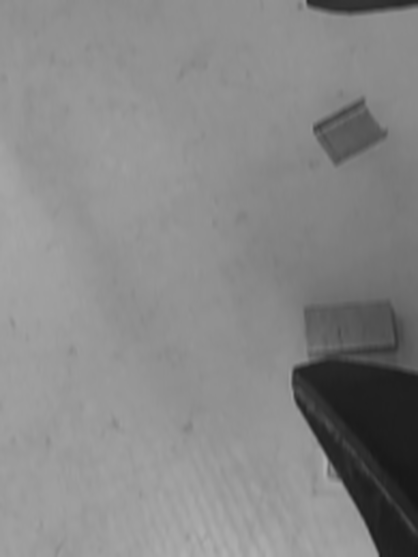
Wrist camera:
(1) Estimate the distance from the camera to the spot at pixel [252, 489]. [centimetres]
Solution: about 22.8 centimeters
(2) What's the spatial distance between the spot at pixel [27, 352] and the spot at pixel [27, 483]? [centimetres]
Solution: about 3.5 centimeters
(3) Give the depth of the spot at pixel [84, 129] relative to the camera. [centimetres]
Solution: about 26.3 centimeters
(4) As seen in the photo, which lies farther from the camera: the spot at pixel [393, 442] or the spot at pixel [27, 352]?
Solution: the spot at pixel [27, 352]
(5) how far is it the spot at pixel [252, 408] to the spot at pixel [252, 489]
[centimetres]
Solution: about 2.1 centimeters
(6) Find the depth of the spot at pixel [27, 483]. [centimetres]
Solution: about 23.8 centimeters
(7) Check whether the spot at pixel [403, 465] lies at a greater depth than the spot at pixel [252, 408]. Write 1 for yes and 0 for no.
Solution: 0
